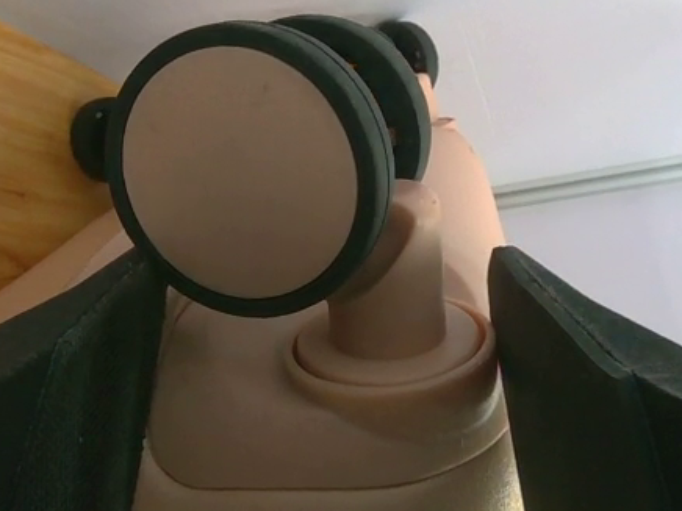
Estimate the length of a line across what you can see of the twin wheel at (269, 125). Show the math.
Physical size ≈ 4.5 cm
Endpoints: (191, 30), (370, 249)
Size in the image = √((370 - 191)² + (249 - 30)²) = 283 px
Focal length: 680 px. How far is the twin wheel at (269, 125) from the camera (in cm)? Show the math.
Depth = focal length · physical size / size in the image = 680 · 4.5 / 283 = 10.8 cm
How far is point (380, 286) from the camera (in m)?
0.125
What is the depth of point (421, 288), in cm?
12.7
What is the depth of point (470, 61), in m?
0.519
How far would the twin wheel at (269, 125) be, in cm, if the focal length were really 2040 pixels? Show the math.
Depth = focal length · physical size / size in the image = 2040 · 4.5 / 283 = 32.4 cm
